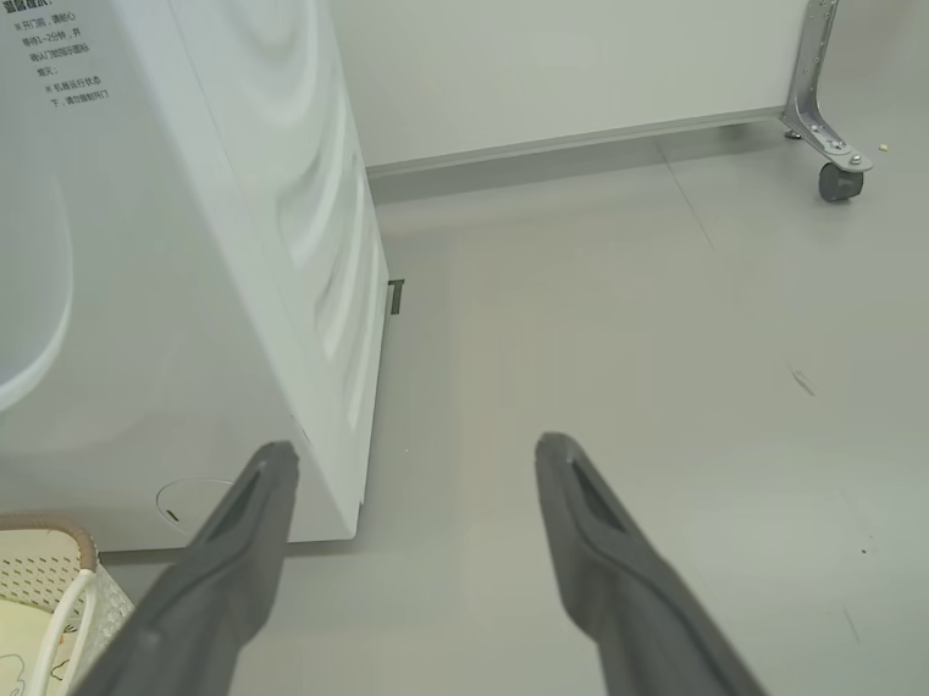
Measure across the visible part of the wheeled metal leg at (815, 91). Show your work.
Actual size ≈ 24.6 cm
Edge pixels: (802, 31), (839, 201)
Size in pixels = √((839 - 802)² + (201 - 31)²) = 174 px
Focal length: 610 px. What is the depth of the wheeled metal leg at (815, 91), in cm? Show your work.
Distance = focal length · actual size / size in pixels = 610 · 24.6 / 174 = 86.2 cm
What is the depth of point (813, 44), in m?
0.828
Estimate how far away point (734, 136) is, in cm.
98.4
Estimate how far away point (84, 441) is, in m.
0.450
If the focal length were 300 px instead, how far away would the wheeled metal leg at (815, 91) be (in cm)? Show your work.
Distance = focal length · actual size / size in pixels = 300 · 24.6 / 174 = 42.4 cm
